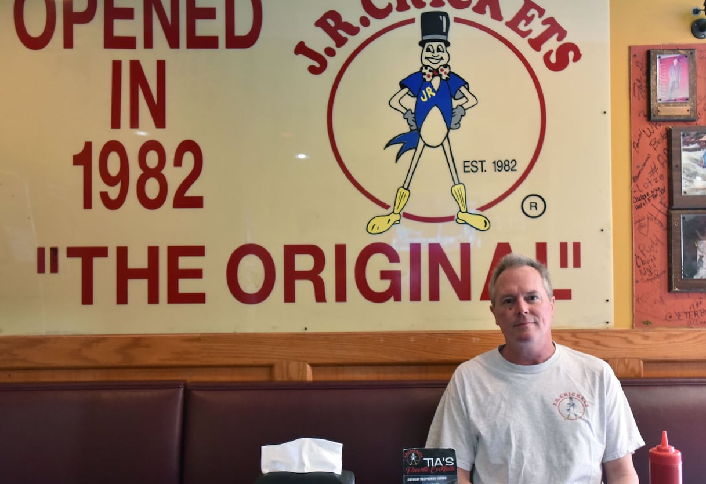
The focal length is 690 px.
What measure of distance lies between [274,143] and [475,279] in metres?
0.93

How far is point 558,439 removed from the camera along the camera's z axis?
6.66 ft

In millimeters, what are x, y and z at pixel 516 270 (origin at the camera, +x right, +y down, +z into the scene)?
(526, 92, 2187)

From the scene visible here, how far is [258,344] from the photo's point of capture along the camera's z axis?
2588 millimetres

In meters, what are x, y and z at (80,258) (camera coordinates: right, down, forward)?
(-1.03, 0.06, 2.62)

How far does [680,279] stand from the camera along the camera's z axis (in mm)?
2572

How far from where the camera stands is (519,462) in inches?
80.1

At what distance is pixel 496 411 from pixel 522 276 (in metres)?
0.43

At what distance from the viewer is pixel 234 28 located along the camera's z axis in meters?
2.64

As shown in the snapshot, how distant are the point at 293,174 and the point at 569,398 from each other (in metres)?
1.28

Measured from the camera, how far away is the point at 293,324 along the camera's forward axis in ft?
8.57

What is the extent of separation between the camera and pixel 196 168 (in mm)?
2636

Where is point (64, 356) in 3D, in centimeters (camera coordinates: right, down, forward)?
(-108, 43, 259)

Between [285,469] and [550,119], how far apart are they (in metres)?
1.78

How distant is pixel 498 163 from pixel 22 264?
185cm

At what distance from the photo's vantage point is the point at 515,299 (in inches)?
84.3

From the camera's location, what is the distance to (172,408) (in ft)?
7.88

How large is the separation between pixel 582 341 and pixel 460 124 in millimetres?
941
